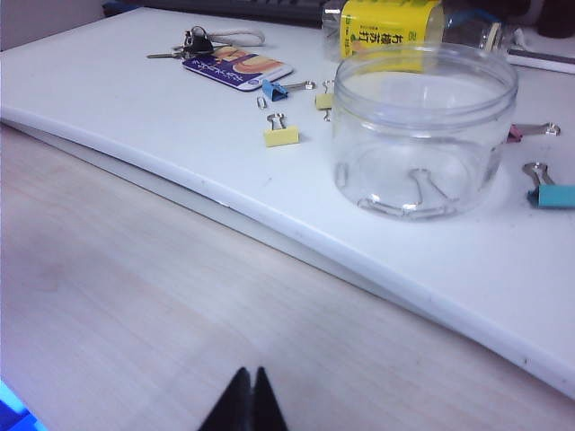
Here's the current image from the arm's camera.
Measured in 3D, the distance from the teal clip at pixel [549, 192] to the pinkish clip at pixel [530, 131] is 0.088 m.
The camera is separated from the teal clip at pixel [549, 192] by 0.230 m.
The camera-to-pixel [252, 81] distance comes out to 0.395 m.
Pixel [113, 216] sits 0.344 m from the camera.
